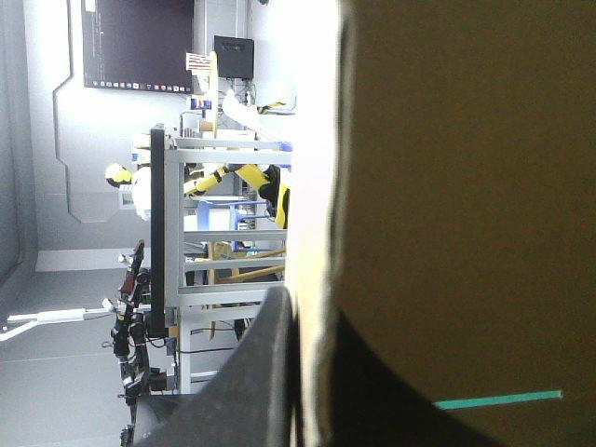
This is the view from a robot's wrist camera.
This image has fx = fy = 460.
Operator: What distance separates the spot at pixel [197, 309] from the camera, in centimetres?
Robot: About 187.0 cm.
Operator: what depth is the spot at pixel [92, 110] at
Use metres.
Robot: About 3.747 m.
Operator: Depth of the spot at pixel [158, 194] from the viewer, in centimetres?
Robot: About 175.4 cm.
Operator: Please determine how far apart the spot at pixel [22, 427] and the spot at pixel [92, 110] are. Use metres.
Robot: About 2.369 m.
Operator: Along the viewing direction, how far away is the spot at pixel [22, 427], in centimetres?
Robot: About 231.2 cm.
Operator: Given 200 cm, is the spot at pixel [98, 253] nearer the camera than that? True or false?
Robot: False.
